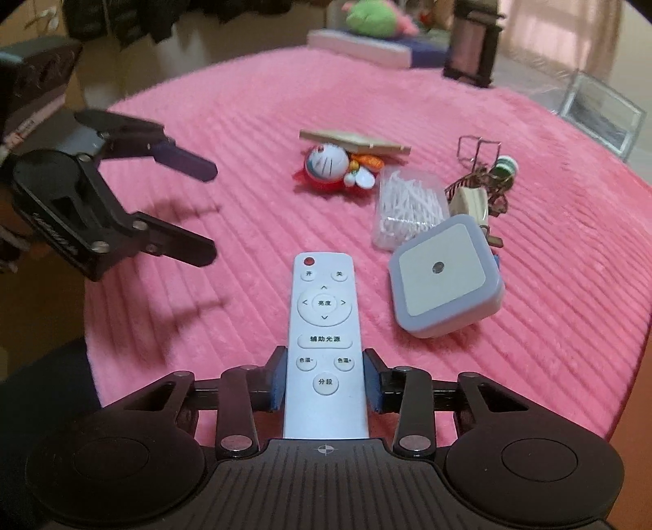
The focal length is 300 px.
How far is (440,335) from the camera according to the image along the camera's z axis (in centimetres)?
15.8

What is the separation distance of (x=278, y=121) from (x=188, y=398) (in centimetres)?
37.9

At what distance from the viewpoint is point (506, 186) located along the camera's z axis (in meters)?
0.269

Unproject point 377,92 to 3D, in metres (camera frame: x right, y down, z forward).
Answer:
(0.094, -0.325, 0.451)

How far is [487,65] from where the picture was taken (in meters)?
0.506

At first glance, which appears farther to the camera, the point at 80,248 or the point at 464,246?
the point at 464,246

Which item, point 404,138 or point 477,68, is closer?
point 404,138

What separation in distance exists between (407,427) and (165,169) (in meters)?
0.353

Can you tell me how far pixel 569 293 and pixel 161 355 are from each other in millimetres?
304

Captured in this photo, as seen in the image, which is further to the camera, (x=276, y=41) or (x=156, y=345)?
(x=276, y=41)

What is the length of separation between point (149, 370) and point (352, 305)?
12.8cm

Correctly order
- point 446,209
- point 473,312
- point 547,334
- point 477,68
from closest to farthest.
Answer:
1. point 473,312
2. point 547,334
3. point 446,209
4. point 477,68

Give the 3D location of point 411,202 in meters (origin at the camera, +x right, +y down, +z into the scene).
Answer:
(0.066, -0.059, 0.218)

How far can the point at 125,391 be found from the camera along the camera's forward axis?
150 mm

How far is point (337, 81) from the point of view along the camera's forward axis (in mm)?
492

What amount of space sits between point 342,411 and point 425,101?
1.654 feet

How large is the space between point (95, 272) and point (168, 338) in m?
0.078

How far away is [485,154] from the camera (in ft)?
1.057

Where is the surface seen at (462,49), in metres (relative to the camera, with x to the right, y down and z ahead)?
(0.326, -0.542, 0.509)

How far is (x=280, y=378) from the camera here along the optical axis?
115 millimetres

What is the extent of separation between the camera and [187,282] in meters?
0.202

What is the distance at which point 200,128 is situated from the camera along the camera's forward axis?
368 mm

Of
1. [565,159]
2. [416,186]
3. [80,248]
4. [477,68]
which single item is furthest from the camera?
[477,68]
